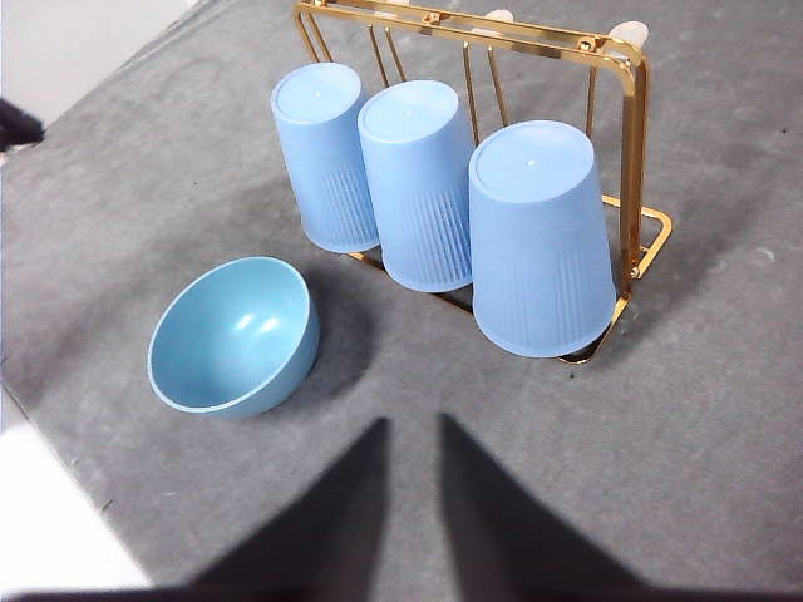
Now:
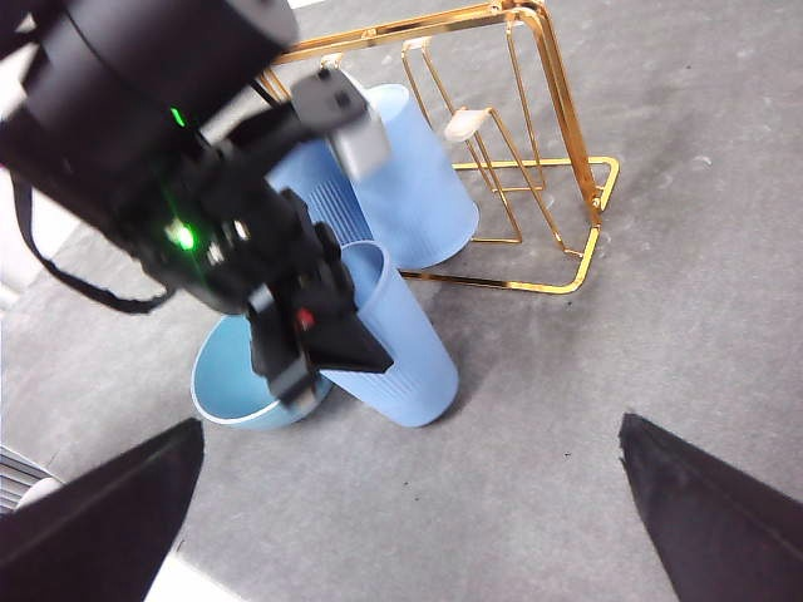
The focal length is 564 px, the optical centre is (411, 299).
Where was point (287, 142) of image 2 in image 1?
moved
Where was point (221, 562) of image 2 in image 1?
[143, 539]
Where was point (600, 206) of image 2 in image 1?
[637, 273]
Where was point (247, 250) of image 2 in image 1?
moved
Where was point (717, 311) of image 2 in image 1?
[727, 444]
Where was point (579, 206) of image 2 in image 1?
[614, 262]
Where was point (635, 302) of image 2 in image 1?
[642, 401]
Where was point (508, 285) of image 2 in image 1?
hidden
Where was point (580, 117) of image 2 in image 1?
[646, 151]
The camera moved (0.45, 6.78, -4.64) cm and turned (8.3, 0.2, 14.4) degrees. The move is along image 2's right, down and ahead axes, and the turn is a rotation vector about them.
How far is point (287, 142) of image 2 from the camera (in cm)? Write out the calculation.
In image 1: it moved, so can't triangulate
Depth: about 22.9 cm
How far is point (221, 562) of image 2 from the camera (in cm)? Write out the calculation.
In image 1: (143, 539)
Lens distortion: small
Without the rotation = (143, 539) rotated by (-8.3, -0.2, -14.4) degrees = (202, 709)
Parallax in y = 709 - 562 = 147 px
Pixels from centre = 709 - 299 = 410 px
Depth = (focal length * move down - pixels from centre * move ahead) / parallax = (564 * 6.78 - 410 * (-4.64)) / 147 = (3823.92 - (-1902.4)) / 147 = 5726.32 / 147 = 39.0 cm
